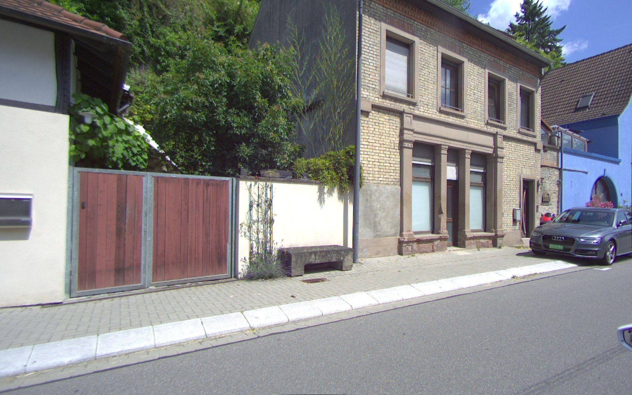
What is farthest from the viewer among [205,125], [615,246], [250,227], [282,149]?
[615,246]

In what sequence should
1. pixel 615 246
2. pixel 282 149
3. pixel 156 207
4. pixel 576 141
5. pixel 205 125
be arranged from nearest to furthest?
pixel 156 207 < pixel 282 149 < pixel 205 125 < pixel 615 246 < pixel 576 141

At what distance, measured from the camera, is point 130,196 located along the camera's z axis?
538cm

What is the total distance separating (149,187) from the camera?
218 inches

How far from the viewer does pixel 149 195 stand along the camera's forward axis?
18.2ft

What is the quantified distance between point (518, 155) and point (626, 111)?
42.3 ft

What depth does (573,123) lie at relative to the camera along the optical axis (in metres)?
19.8

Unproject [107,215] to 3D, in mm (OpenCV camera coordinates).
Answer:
(-3383, 240, 5187)

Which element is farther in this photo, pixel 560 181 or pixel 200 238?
pixel 560 181

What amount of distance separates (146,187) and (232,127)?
2.45 metres

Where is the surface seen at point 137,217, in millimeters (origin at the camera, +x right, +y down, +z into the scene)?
(-3072, 280, 5510)

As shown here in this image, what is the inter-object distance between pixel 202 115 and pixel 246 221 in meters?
2.76

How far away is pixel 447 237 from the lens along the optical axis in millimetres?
11142

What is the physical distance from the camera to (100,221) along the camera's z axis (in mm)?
5160

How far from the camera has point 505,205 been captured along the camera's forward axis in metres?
12.0

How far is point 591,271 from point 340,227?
567 cm

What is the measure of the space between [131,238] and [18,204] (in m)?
1.49

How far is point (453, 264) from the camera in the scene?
738cm

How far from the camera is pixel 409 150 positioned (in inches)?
373

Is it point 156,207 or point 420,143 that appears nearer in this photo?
point 156,207

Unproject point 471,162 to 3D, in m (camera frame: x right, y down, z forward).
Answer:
(5.38, -1.26, 11.39)

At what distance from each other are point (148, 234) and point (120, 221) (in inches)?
18.2

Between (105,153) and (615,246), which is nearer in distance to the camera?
(105,153)
